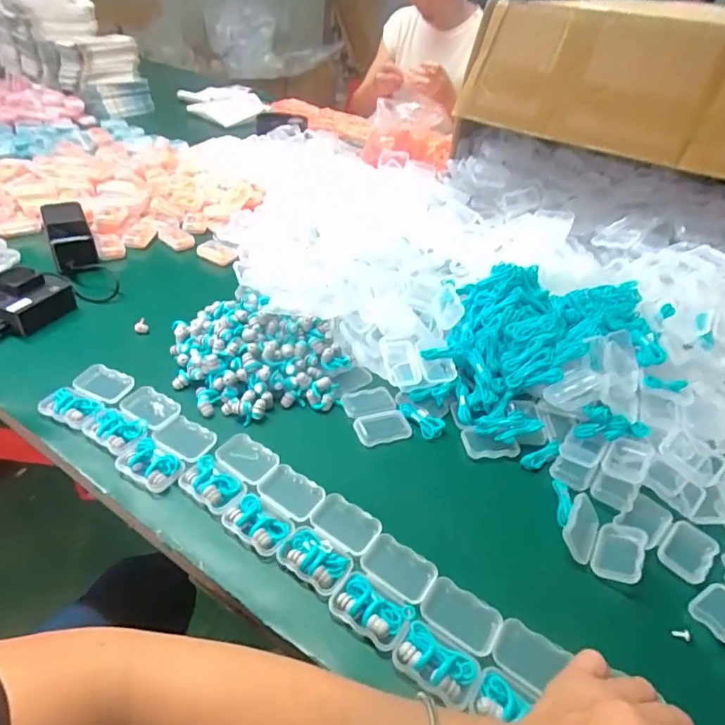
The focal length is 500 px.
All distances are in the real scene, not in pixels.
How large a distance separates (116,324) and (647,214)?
71.9 centimetres

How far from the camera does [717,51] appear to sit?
621 millimetres

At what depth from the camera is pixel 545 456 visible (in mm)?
500

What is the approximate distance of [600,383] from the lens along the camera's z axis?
0.500m

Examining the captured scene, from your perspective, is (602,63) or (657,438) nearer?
(657,438)

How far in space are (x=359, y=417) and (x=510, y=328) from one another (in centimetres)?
19.7

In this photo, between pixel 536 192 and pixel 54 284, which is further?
pixel 536 192

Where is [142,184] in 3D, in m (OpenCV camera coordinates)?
(-0.391, -0.316, 0.884)

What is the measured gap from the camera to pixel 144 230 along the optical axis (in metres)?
0.787

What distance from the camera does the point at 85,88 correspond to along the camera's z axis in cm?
125.5

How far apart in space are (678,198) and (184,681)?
80.1 cm

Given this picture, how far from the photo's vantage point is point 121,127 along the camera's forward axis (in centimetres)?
115.5

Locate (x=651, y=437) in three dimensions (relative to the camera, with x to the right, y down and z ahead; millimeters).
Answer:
(291, 76, 502)

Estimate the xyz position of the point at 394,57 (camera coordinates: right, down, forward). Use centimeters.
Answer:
(8.5, -81.1, 132.2)

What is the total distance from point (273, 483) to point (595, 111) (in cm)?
65.7

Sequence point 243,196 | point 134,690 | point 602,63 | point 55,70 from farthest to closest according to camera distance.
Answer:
point 55,70 → point 243,196 → point 602,63 → point 134,690

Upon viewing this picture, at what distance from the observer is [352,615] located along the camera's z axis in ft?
1.168

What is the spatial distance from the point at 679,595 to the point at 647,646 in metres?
0.061

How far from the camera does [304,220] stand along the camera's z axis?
80.8 centimetres

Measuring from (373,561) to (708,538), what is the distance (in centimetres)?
30.3

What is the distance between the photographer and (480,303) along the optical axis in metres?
0.592

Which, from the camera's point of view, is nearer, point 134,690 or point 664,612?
point 134,690

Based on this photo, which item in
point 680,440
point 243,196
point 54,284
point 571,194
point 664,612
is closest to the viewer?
point 664,612
